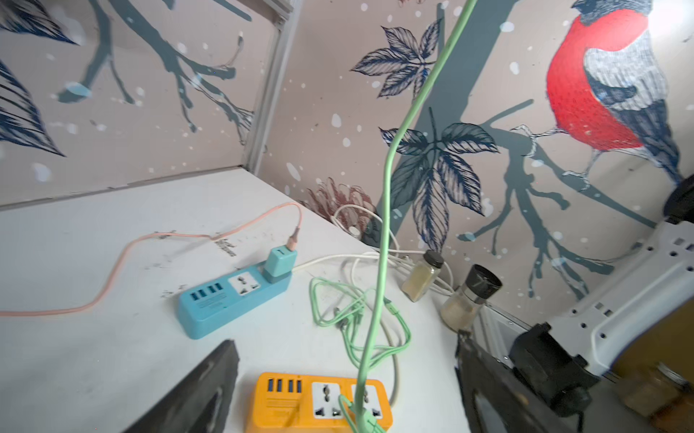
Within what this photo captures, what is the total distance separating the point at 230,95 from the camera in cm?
62.9

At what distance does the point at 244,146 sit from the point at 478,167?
667mm

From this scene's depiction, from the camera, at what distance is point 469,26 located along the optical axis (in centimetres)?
51.7

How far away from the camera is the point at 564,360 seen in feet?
1.056

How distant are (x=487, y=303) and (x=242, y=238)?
65.0cm

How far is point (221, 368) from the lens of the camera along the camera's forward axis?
8.3 cm

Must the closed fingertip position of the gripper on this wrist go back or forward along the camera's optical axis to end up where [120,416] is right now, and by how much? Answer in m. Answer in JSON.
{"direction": "forward", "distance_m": 0.121}

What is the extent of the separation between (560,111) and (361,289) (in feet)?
1.762

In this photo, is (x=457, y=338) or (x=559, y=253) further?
(x=559, y=253)

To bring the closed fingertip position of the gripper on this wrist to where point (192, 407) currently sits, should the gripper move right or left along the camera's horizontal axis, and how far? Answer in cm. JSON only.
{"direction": "left", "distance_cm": 4.3}

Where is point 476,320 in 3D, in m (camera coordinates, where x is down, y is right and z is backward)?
(0.242, 0.312, -0.578)

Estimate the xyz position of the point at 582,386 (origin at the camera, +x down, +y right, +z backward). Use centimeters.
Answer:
(20.2, 29.2, -30.0)

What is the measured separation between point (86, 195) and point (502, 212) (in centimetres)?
84.5

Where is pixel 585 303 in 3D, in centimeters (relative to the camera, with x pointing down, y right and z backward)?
(11.8, 32.9, -33.5)

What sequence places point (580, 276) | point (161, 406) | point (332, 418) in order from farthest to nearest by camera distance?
point (580, 276) > point (332, 418) > point (161, 406)

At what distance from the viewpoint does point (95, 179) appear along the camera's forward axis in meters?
0.445

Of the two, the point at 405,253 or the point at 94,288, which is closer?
the point at 94,288

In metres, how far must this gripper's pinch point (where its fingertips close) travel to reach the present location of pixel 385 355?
0.332

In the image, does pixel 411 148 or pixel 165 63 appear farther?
pixel 411 148

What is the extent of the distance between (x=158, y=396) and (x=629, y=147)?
2.764ft

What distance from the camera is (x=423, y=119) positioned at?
597 millimetres

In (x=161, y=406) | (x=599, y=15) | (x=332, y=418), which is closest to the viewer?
(x=161, y=406)

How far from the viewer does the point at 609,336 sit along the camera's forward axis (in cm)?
29.5

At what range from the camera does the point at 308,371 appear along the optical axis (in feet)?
1.041

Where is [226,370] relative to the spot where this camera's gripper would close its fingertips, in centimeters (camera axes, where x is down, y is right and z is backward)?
(0.3, -4.3, 0.8)

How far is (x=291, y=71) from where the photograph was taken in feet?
2.252

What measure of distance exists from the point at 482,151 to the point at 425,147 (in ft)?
0.423
